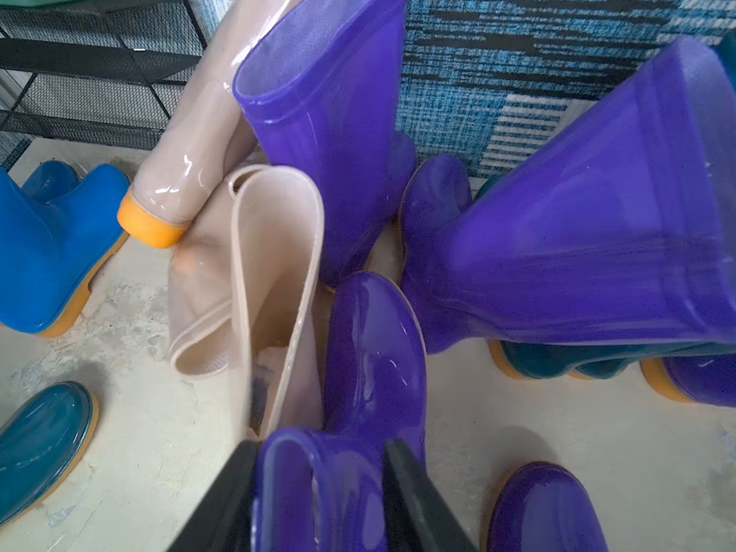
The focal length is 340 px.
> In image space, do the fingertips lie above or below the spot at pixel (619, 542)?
Above.
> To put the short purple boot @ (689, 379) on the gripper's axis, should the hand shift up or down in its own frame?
Down.
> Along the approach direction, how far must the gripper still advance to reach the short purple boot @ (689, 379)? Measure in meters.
0.176 m.
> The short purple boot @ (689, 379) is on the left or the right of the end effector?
Right.
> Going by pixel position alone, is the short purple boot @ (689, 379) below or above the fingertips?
Above.
